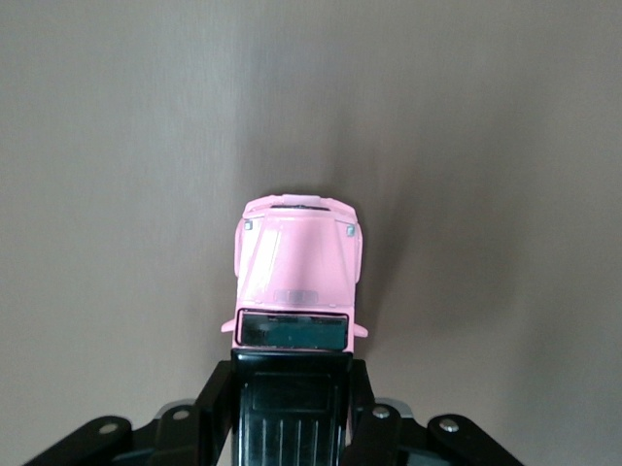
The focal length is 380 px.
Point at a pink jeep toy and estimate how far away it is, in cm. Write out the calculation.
Pixel: (298, 243)
Edge pixels: (293, 349), (299, 195)
Size in the image = √((299 - 293)² + (349 - 195)²) = 154 px
True size ≈ 5.7 cm
Distance from the camera = focal length × true size / size in the image = 380 × 5.7 / 154 = 14.1 cm
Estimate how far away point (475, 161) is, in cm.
16.7
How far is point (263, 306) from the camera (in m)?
0.14
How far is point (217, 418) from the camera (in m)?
0.13
